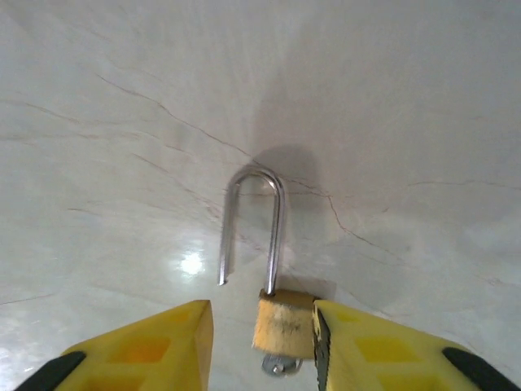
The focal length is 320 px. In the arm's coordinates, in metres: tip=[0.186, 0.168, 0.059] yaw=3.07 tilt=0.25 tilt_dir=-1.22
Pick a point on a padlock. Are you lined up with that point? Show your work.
Padlock: pixel (285, 326)
Going straight down, the gripper lands at: (272, 251)
Offset right in the picture ≈ 0.006 m
Offset up in the picture ≈ -0.029 m
Picture right, in the arm's axes = (cos(yaw), sin(yaw)) = (cos(3.07), sin(3.07)) = (-0.997, 0.072)
Picture up, in the arm's axes = (-sin(yaw), cos(yaw)) = (-0.072, -0.997)
Move = offset right * picture right + offset up * picture up = 0.006 * (-0.997, 0.072) + (-0.029) * (-0.072, -0.997) = (-0.004, 0.029) m
Goal = tip + move = (0.186, 0.168) + (-0.004, 0.029) = (0.182, 0.197) m
Length of the move = sqrt((-0.004)^2 + 0.029^2) = 0.029 m
Lined up (within 0.02 m)? 0.029 >= 0.02, so no
